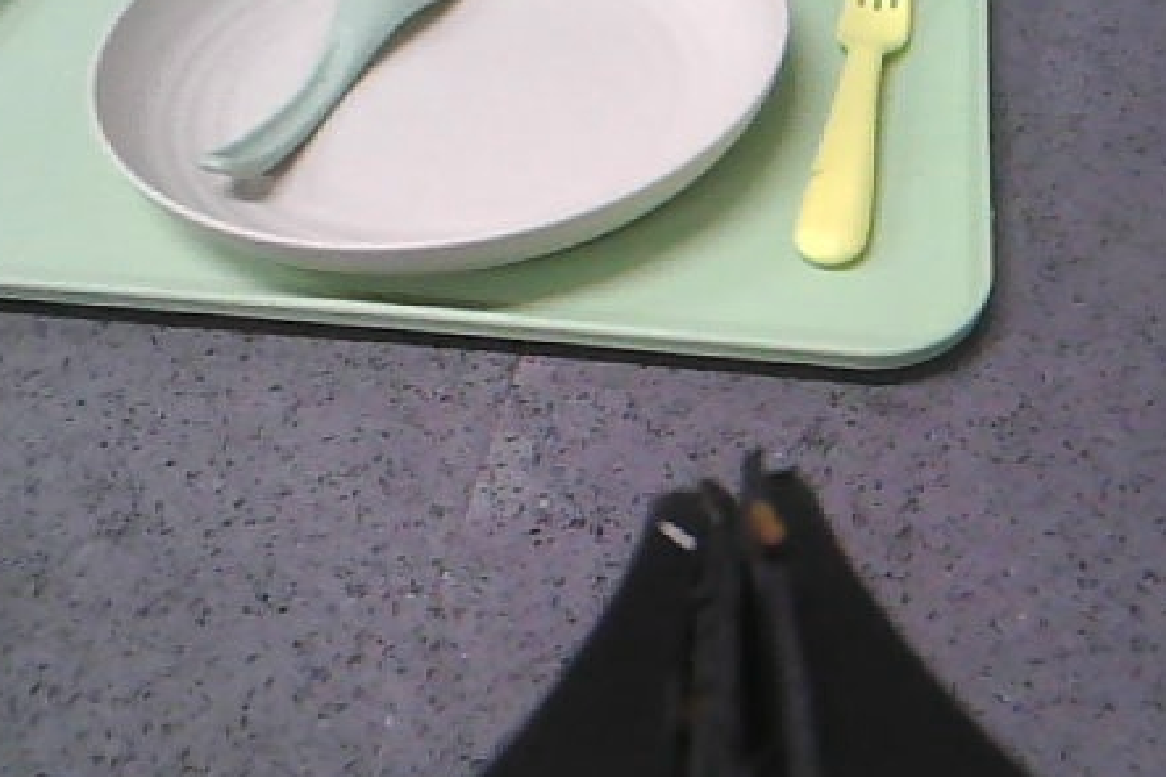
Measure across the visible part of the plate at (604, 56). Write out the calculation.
Actual size ≈ 22.2 cm
Edges: (92, 90), (785, 43)
Size in pixels = √((785 - 92)² + (90 - 43)²) = 695 px
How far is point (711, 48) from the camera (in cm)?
46.8
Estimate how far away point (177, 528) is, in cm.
32.4
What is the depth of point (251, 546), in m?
0.319
